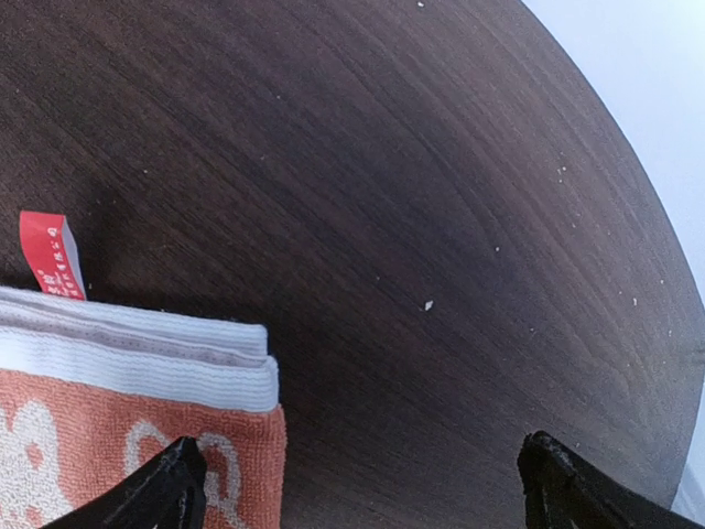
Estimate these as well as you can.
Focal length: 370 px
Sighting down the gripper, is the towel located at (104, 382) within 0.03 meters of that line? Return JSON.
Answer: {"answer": false}
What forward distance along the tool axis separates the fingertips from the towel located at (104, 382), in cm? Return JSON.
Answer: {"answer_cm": 0.6}
